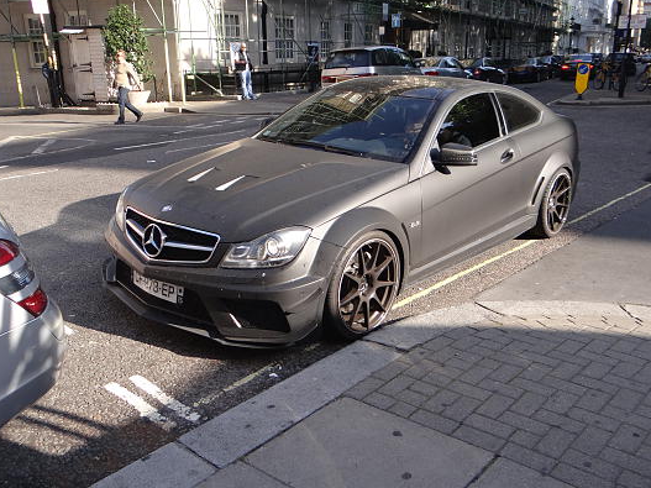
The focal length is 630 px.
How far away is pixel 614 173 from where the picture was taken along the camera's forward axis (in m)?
9.72

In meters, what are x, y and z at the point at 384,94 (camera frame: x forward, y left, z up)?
(5.11, -0.48, 1.22)

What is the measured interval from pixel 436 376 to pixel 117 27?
1936 centimetres

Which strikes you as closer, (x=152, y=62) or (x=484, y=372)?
(x=484, y=372)

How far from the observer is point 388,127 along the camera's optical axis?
15.6ft

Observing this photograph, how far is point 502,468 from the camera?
265 centimetres

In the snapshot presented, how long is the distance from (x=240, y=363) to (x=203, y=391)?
37 cm

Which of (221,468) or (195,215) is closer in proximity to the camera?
(221,468)

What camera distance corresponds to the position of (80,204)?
7554 millimetres

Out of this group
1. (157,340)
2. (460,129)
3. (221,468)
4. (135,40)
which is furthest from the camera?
(135,40)

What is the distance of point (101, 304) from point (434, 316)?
7.86ft

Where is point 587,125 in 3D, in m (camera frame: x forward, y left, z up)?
(15.81, -6.65, 3.01)

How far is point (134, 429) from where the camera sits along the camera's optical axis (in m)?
3.14

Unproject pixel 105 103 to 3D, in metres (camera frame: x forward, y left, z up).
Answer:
(21.23, 7.31, 4.69)

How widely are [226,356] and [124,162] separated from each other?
731 centimetres

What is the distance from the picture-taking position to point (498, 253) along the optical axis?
232 inches

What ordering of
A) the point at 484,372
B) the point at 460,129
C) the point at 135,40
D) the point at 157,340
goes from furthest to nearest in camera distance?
1. the point at 135,40
2. the point at 460,129
3. the point at 157,340
4. the point at 484,372

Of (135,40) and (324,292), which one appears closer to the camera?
(324,292)

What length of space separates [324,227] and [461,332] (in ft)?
3.63

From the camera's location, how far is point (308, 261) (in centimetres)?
364

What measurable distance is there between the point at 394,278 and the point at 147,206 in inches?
66.1

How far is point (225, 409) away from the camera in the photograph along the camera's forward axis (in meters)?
3.29

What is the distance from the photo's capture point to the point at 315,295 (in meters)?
3.67
